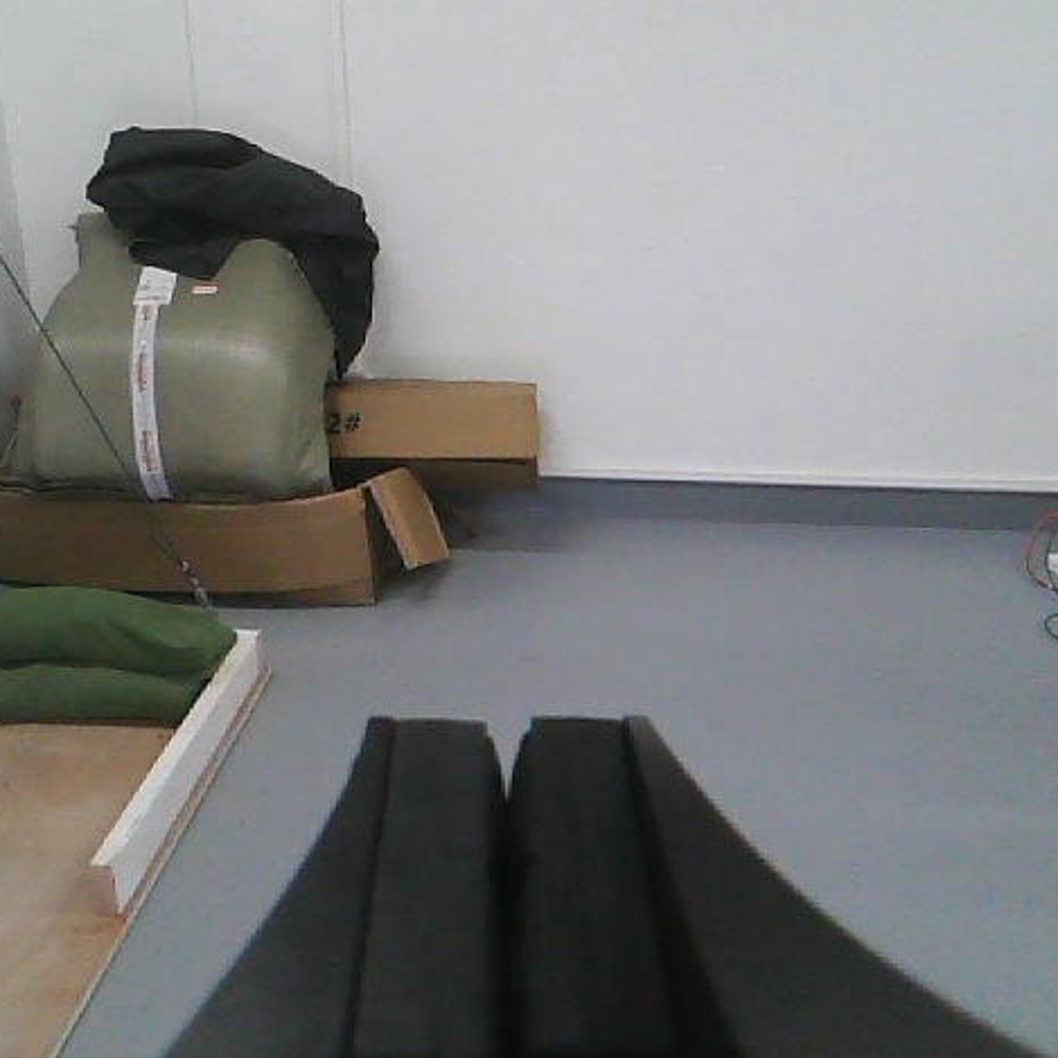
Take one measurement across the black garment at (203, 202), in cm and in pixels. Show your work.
Physical size ≈ 60.9 cm
Edges: (106, 149), (371, 296)
Apparent size = √((371 - 106)² + (296 - 149)²) = 303 px
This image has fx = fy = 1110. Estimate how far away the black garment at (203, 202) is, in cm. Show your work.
Distance = focal length · physical size / apparent size = 1110 · 60.9 / 303 = 223.1 cm
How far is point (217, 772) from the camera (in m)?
1.71
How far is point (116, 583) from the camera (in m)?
2.27
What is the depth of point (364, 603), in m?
2.27
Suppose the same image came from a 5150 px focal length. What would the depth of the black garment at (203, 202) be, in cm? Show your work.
Distance = focal length · physical size / apparent size = 5150 · 60.9 / 303 = 1035.1 cm
